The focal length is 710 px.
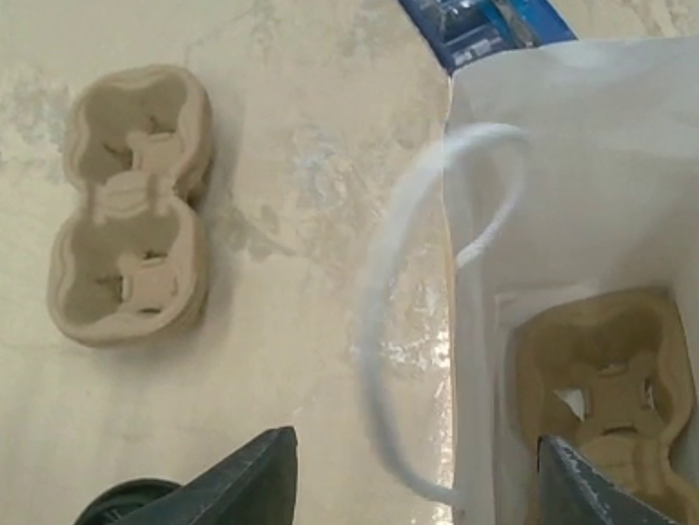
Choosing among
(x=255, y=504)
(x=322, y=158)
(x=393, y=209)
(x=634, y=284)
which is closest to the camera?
(x=255, y=504)

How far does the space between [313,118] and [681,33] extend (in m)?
0.300

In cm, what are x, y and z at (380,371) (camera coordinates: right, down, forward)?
(2.2, 7.5, 48.6)

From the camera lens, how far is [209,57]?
64.6cm

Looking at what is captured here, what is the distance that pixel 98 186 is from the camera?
54.9 cm

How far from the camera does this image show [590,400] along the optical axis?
436 millimetres

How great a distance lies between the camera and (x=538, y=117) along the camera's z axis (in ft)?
0.902

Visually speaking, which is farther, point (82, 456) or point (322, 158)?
point (322, 158)

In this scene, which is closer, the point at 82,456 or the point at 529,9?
the point at 82,456

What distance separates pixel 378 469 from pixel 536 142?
25.7 centimetres

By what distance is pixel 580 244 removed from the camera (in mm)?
372

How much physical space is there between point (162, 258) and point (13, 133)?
8.58 inches

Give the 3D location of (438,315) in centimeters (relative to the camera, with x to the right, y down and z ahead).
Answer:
(6.3, 3.7, 49.4)

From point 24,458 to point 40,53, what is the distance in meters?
0.368

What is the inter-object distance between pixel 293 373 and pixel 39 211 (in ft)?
0.878

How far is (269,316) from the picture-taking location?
0.526 meters

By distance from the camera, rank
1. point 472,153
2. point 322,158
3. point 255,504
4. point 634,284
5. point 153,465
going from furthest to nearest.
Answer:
point 322,158 > point 153,465 > point 634,284 > point 472,153 > point 255,504

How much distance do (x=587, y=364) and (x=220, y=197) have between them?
311 millimetres

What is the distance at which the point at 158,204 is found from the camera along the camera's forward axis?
526mm

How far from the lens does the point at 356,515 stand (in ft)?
1.474

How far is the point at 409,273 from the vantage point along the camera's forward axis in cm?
51.3

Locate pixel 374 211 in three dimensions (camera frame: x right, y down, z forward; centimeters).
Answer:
(2.0, -3.7, 54.2)

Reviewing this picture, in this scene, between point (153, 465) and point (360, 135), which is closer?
point (153, 465)
